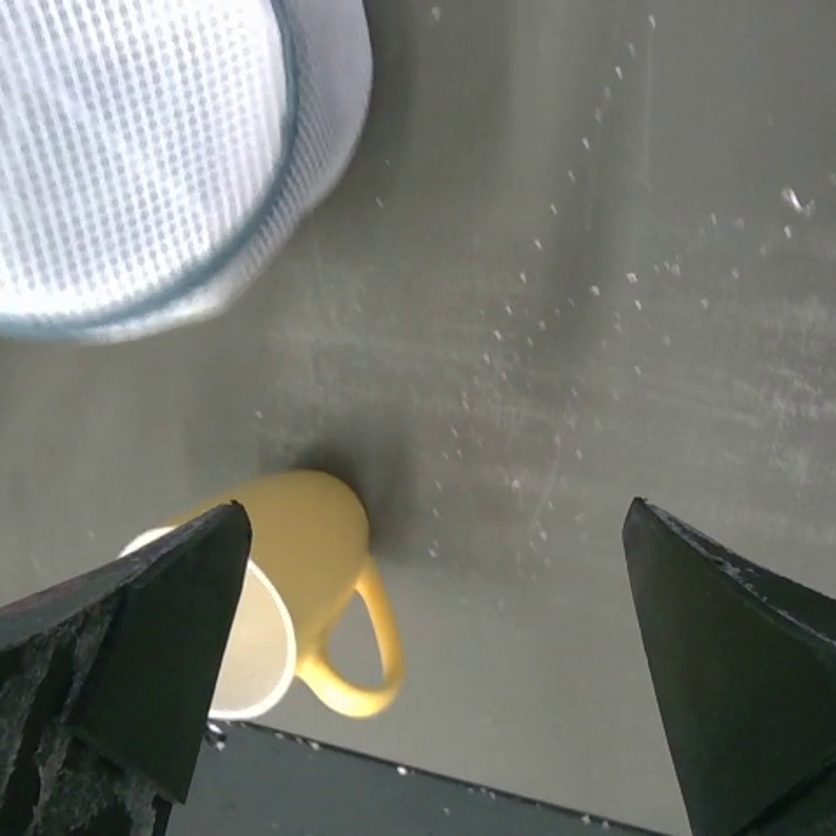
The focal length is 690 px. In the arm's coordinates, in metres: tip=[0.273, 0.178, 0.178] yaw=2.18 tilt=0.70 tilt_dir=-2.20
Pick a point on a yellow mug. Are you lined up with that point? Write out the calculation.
Yellow mug: at (310, 558)
Going straight down, the gripper lands at: (541, 392)
Gap right in the image ≈ -0.082 m
Gap up in the image ≈ -0.061 m
Image right, in the arm's axes = (cos(yaw), sin(yaw)) = (cos(2.18), sin(2.18)) = (-0.572, 0.820)
Image up, in the arm's axes = (-sin(yaw), cos(yaw)) = (-0.820, -0.572)
Move = gap right × image right + gap up × image up = -0.082 × (-0.572, 0.820) + (-0.061) × (-0.820, -0.572) = (0.097, -0.032) m
New position = tip + move = (0.273, 0.178) + (0.097, -0.032) = (0.370, 0.146) m
Distance to move = √(0.097² + (-0.032)²) = 0.102 m
Lined up (within 0.02 m)? 0.102 ≥ 0.02, so no
